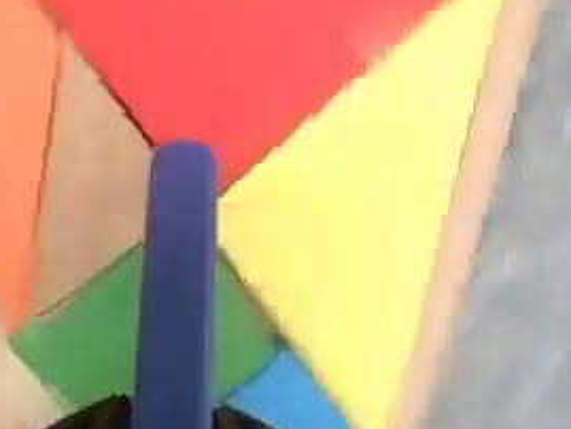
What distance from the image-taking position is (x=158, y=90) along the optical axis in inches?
6.20

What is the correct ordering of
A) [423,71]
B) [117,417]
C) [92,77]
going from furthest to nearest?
[423,71]
[92,77]
[117,417]

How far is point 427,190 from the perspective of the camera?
190 mm

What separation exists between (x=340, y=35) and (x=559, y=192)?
0.076 m

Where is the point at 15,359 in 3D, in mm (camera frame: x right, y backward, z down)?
(-48, -166, 26)

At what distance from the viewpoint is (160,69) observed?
0.157m

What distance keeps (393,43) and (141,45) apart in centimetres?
4.8

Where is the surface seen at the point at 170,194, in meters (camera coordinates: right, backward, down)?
(-0.016, -0.134, -0.003)

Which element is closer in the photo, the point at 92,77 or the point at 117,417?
the point at 117,417

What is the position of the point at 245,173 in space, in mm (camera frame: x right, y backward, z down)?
(-7, -169, -7)

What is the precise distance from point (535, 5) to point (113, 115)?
85 mm

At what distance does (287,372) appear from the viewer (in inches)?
7.41

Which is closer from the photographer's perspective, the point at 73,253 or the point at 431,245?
the point at 73,253

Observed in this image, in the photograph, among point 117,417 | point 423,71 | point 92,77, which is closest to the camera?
point 117,417

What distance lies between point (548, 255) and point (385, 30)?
7.8cm

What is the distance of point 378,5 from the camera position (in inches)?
6.79

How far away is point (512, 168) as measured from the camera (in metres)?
0.212

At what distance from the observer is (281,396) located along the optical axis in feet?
0.619

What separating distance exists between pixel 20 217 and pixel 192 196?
0.035 m

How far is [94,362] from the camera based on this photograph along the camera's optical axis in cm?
16.4

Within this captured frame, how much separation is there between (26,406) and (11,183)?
45mm

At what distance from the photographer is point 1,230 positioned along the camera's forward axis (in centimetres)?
15.2
